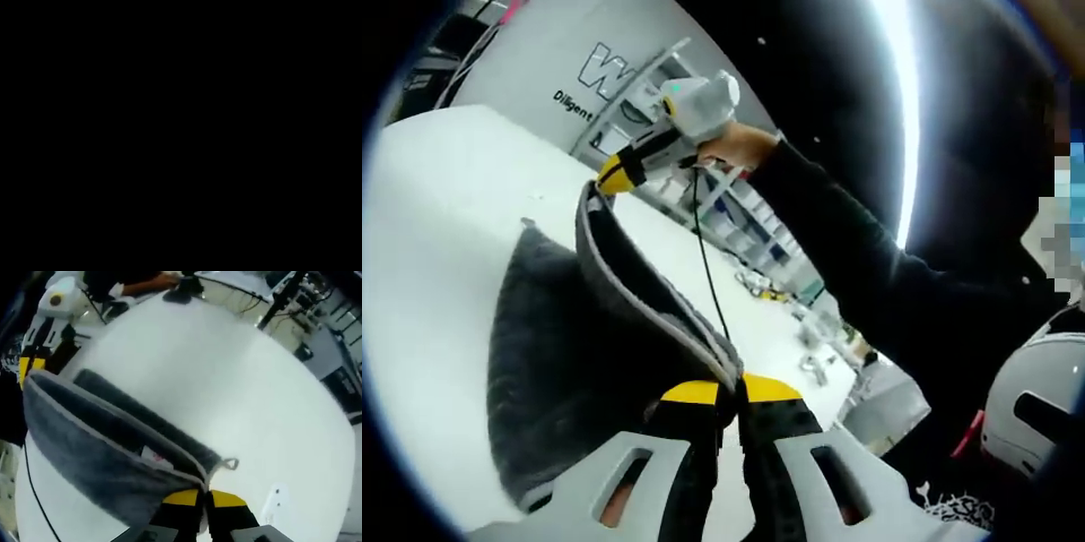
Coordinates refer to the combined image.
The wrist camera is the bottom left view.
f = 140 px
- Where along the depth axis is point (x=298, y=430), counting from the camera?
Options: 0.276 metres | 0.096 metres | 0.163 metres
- 0.276 metres
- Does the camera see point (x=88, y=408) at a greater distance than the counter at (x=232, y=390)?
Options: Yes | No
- No
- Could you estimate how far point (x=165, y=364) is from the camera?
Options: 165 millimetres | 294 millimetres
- 294 millimetres
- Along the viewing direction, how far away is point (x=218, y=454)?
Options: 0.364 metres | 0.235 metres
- 0.235 metres
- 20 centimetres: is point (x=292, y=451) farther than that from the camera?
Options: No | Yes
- Yes
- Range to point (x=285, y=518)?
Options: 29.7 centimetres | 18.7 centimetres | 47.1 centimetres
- 18.7 centimetres
